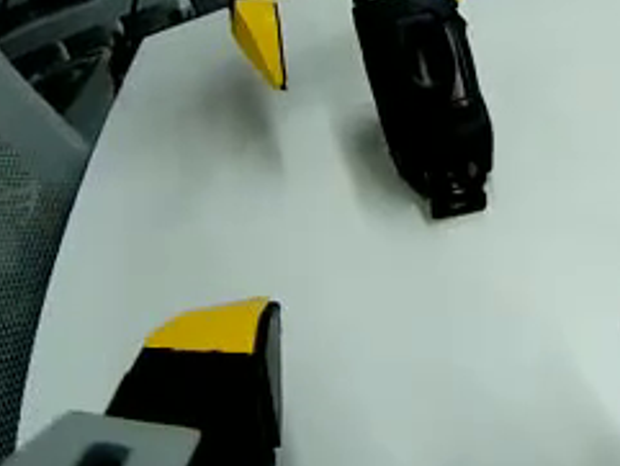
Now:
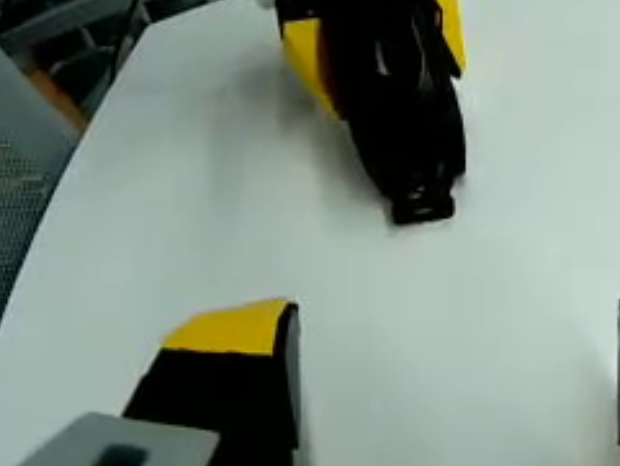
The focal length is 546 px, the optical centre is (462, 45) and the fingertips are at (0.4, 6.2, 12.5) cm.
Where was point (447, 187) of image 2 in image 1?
[480, 184]
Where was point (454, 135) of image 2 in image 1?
[483, 138]
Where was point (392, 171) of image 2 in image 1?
[425, 172]
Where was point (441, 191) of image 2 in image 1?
[474, 187]
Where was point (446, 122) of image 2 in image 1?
[476, 126]
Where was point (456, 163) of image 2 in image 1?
[485, 163]
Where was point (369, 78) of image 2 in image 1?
[407, 88]
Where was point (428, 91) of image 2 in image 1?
[461, 99]
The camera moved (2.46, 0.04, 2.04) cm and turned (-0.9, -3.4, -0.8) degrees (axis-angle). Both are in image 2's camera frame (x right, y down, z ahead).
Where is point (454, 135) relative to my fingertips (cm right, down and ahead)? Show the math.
In image 1: (483, 138)
Lens distortion: small
Without the rotation = (483, 138) rotated by (0.9, 3.4, 0.8) degrees = (514, 130)
Disparity in x = 514 - 454 = 60 px
Pixels from centre = 514 - 462 = 52 px
Depth = (focal length * move right - pixels from centre * move ahead) / disparity = (546 * 2.46 - 52 * 2.04) / 60 = (1343.16 - 106.08) / 60 = 1237.08 / 60 = 20.6 cm
Right of the camera = (x - centre x) * depth / focal length = (454 - 462) * 20.6 / 546 = -0.3 cm
Down from the camera = (y - centre y) * depth / focal length = (135 - 45) * 20.6 / 546 = 3.4 cm
From the fingertips = (right, down, depth) - fingertips = (-0.3, 3.4, 20.6) - (0.4, 6.2, 12.5) = (-0.7, -2.8, 8.1) cm
Between the fingers? no
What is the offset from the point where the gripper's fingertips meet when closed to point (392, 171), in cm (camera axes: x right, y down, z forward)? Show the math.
In image 1: (425, 172)
Lens distortion: small
Without the rotation = (425, 172) rotated by (0.9, 3.4, 0.8) degrees = (456, 162)
Disparity in x = 456 - 392 = 64 px
Pixels from centre = 456 - 462 = -6 px
Depth = (focal length * move right - pixels from centre * move ahead) / disparity = (546 * 2.46 - (-6) * 2.04) / 64 = (1343.16 - (-12.24)) / 64 = 1355.4 / 64 = 21.2 cm
Right of the camera ≈ -2.8 cm
Down from the camera ≈ 5.0 cm
From the fingertips = (right, down, depth) - fingertips = (-2.8, 5.0, 21.2) - (0.4, 6.2, 12.5) = (-3.2, -1.2, 8.7) cm
Between the fingers? no
